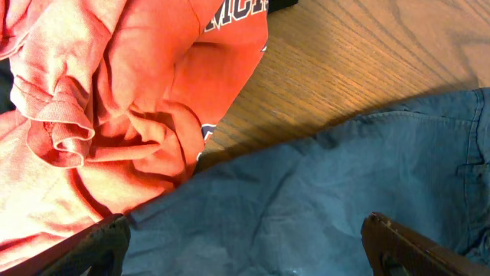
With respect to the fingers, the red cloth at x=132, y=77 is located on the left.
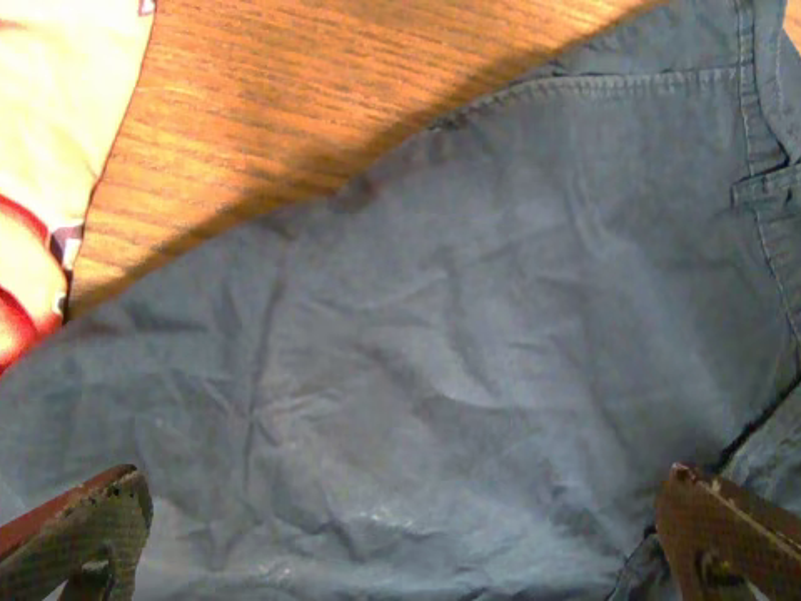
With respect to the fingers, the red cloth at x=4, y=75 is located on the left.
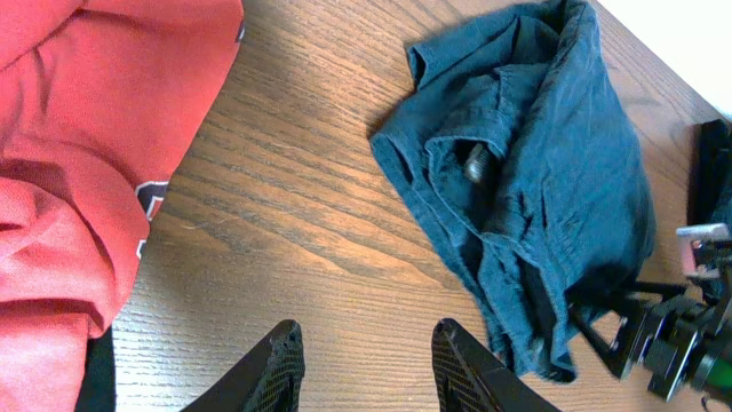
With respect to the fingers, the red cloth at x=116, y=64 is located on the left.
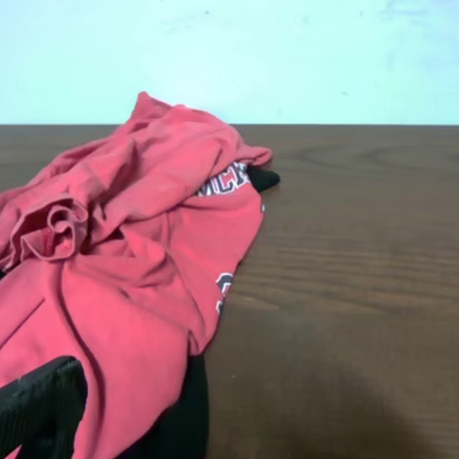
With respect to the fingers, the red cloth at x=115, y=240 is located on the left.
